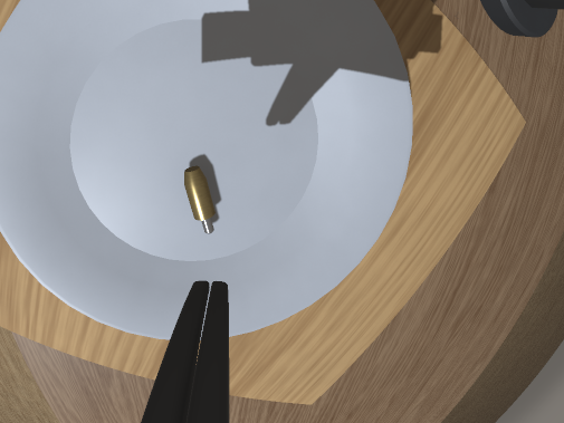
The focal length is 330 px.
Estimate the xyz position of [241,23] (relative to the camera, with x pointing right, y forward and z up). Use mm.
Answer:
(-19, 141, 91)

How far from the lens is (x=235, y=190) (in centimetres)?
17.9

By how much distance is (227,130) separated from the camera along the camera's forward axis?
164mm

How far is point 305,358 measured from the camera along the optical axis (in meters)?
0.265

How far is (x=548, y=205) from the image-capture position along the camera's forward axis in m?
0.280

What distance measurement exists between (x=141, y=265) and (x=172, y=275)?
2.0cm

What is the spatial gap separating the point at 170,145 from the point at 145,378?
19.7 cm

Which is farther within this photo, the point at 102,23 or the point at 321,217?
the point at 321,217

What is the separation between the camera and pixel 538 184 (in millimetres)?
259

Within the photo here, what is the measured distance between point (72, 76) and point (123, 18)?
0.037 metres

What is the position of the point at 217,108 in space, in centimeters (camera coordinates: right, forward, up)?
(-3.2, 15.8, 5.2)

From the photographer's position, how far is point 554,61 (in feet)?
0.667

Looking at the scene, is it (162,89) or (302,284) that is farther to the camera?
(302,284)

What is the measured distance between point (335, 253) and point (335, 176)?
48mm

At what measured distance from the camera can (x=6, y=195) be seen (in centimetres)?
12.9

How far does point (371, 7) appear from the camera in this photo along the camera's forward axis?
0.135 meters

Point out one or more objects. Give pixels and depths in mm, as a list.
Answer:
- plate (177, 97): 150 mm
- plug (199, 196): 163 mm
